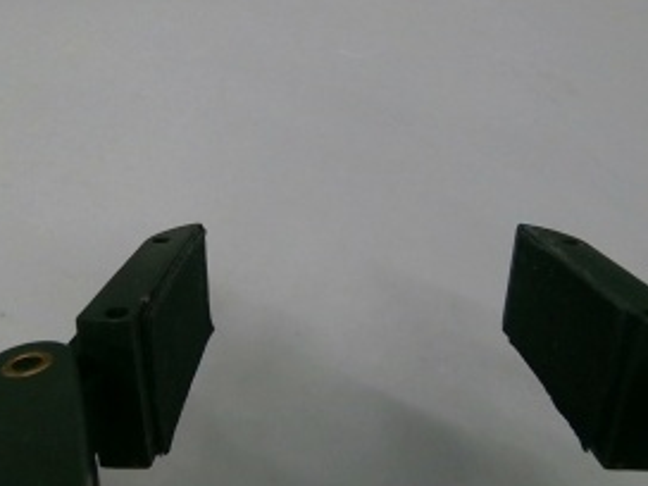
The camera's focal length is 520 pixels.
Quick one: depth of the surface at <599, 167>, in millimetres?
I'd say 187 millimetres.
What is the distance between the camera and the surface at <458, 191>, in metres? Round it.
Estimated at 0.17 metres.
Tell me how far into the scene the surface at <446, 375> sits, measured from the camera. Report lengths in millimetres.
Maybe 126 millimetres.
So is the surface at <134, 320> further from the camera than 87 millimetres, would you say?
No.
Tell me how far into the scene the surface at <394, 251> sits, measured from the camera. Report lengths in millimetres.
Around 148 millimetres.
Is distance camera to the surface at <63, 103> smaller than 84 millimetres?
No.
